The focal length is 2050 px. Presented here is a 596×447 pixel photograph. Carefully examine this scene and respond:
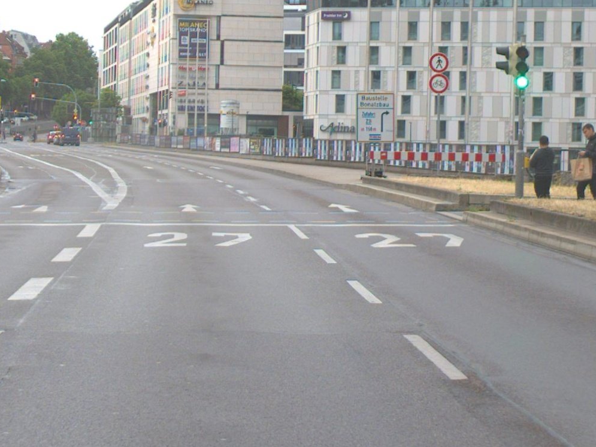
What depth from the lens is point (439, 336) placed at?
16.3m

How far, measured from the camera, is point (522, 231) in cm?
3279

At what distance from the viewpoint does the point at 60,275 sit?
2270 centimetres

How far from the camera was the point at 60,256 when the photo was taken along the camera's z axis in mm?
26490

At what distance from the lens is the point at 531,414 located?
11707mm

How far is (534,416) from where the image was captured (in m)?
11.7

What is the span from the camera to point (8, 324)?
17.1 meters

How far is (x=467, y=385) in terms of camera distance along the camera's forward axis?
1324cm

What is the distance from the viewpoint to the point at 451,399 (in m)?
12.5
